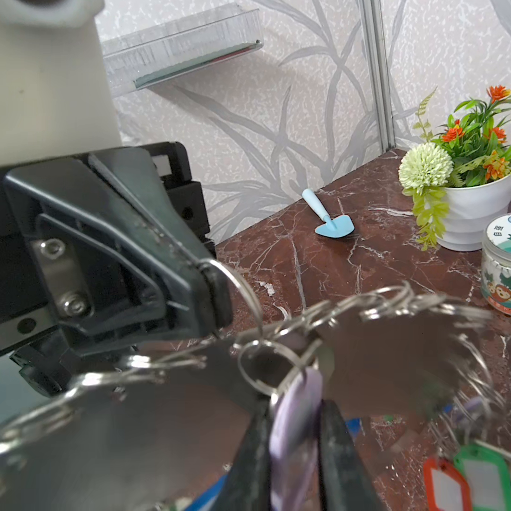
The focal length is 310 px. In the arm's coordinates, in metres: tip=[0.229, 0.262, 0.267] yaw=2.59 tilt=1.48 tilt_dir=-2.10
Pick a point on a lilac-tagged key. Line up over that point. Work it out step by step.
Lilac-tagged key: at (293, 436)
Spot straight below the gripper: below the image
Gap right in the image: about 0.004 m
Gap up in the image: about -0.012 m (measured in the arm's xy plane; from this camera angle, the point appears above the landing spot)
Image right, in the arm's axes = (cos(yaw), sin(yaw)) = (cos(2.59), sin(2.59)) = (-0.852, 0.524)
Image up, in the arm's axes = (-sin(yaw), cos(yaw)) = (-0.524, -0.852)
Move = gap right * image right + gap up * image up = 0.004 * (-0.852, 0.524) + (-0.012) * (-0.524, -0.852) = (0.003, 0.012) m
New position = tip + move = (0.229, 0.262) + (0.003, 0.012) = (0.232, 0.274) m
Length of the move = sqrt(0.003^2 + 0.012^2) = 0.012 m
Lined up before the move (within 0.02 m)? 0.012 < 0.02, so yes
